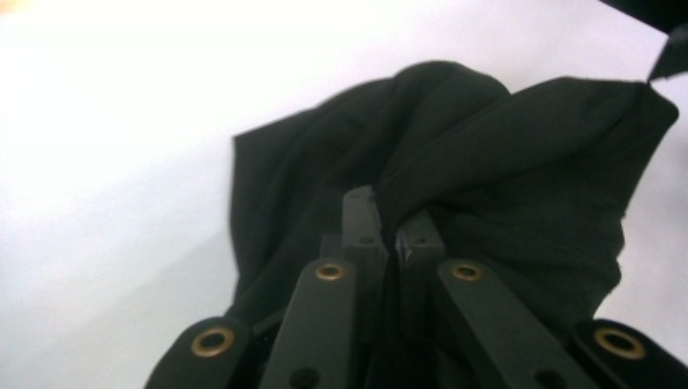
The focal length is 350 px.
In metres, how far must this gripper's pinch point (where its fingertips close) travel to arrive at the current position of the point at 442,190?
0.03

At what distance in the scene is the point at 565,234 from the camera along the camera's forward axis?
131 mm

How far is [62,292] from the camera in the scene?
0.477ft

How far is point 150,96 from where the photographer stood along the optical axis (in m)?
0.21

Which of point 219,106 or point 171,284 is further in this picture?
point 219,106

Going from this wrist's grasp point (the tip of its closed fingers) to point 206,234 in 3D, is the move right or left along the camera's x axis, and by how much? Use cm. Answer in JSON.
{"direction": "left", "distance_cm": 7.6}

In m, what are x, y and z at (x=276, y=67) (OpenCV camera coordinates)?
(-0.048, -0.090, 0.248)

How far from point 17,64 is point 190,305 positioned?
0.19 metres

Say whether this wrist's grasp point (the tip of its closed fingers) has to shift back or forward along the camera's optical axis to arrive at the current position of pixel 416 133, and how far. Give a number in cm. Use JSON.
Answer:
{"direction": "forward", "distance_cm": 3.2}

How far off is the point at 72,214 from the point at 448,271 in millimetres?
176

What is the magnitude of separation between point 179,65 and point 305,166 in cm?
12.6

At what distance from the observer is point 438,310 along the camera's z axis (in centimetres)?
7.1

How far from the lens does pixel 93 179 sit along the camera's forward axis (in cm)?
17.6

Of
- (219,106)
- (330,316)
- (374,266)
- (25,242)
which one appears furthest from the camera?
(219,106)

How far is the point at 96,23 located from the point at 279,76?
132 mm

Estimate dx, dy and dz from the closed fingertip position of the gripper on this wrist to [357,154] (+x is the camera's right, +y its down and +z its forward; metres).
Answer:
(-0.003, -0.027, 0.057)

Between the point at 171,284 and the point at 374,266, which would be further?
the point at 171,284

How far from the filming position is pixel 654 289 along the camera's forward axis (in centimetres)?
19.9

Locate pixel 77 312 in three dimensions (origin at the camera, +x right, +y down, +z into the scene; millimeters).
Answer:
(-109, 48, 142)

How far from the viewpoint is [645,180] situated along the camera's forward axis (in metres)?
0.25

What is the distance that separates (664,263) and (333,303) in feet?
0.81

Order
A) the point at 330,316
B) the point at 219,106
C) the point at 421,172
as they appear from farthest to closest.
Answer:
the point at 219,106 → the point at 421,172 → the point at 330,316

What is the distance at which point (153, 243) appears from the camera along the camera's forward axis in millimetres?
163

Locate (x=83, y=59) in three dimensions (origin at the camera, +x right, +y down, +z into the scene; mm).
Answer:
(-165, -86, 220)

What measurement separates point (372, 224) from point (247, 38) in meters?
0.23

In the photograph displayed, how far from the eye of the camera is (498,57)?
1.008 ft

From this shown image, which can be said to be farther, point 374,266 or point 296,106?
point 296,106
